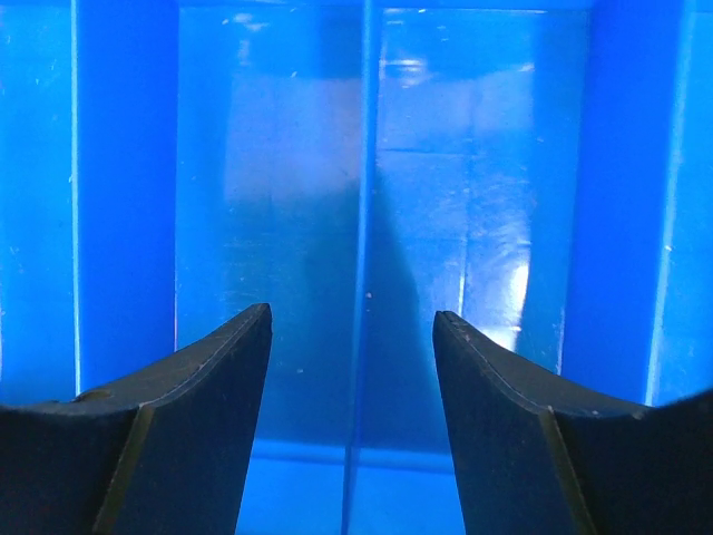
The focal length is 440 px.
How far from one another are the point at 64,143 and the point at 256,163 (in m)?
0.082

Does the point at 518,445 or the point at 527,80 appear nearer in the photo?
the point at 518,445

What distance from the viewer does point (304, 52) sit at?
0.172m

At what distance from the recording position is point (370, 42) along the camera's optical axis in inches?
6.43

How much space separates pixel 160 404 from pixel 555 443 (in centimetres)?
5.9

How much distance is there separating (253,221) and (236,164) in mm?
24

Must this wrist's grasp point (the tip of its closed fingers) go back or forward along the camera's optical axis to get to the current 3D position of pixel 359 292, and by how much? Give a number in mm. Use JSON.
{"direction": "forward", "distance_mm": 28}

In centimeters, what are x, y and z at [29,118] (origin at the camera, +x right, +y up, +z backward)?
(-13.6, 6.1, -17.9)

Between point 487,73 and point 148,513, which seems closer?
point 148,513

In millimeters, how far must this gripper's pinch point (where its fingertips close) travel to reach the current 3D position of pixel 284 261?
45

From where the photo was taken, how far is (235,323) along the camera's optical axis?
12.4 cm

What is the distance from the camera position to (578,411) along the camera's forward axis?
0.063 m

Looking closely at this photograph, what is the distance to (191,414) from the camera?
0.079 m

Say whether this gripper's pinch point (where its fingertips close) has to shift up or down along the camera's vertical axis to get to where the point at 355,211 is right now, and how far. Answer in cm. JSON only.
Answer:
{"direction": "up", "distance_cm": 4.0}

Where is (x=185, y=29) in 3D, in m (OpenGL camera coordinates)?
(-0.070, 0.096, -0.174)

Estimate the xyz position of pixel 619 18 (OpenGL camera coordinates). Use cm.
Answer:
(9.2, 8.7, -15.1)

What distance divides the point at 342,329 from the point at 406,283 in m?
0.032

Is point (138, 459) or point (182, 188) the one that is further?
point (182, 188)

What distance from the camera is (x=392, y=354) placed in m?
0.178

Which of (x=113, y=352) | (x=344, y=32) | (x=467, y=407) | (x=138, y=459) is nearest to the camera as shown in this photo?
(x=138, y=459)

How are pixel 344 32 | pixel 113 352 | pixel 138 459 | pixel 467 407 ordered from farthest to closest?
pixel 344 32 → pixel 113 352 → pixel 467 407 → pixel 138 459

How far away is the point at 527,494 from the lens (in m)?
0.068

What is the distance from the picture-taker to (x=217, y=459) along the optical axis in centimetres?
9.5

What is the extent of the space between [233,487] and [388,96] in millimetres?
143

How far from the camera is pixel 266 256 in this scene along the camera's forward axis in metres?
0.179

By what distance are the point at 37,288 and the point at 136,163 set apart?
0.264 ft

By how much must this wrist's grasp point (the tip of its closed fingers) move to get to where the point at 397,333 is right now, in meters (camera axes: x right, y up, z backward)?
(0.019, -0.009, -0.028)
